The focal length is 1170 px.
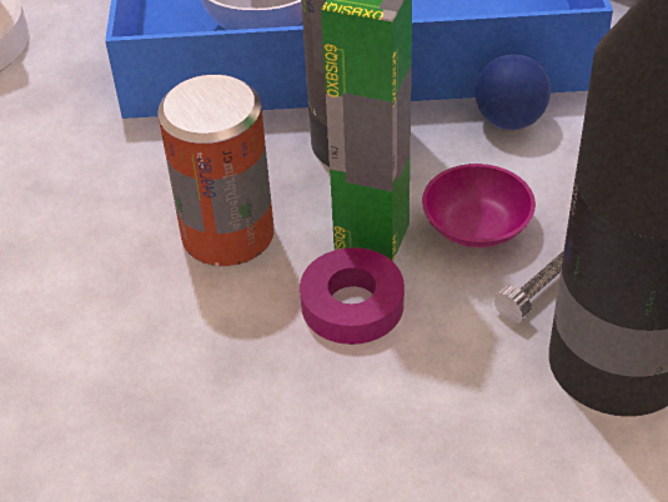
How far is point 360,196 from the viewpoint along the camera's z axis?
77.6 centimetres

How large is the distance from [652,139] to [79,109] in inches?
20.61

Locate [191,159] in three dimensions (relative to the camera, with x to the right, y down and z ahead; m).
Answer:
(-0.090, -0.058, 0.740)

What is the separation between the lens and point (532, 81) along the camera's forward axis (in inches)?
34.02

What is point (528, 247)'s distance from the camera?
32.17 inches

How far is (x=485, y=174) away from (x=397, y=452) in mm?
236

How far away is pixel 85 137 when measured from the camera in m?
0.916

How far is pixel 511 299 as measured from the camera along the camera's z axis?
75.5cm

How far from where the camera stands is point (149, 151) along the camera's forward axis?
2.959 ft

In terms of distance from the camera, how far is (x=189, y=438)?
71.7 cm

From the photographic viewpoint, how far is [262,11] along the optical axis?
0.926 meters

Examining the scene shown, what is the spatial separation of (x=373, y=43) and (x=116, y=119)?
31.7cm

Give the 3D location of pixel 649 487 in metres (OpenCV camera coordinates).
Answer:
(0.183, 0.137, 0.682)

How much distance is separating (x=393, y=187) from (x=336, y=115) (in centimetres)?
6.5

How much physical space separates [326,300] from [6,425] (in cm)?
21.6

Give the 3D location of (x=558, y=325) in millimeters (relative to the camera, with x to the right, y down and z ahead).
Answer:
(136, 45, 710)

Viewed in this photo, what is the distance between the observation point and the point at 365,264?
78.6 centimetres

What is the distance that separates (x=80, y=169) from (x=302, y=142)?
17.0 centimetres
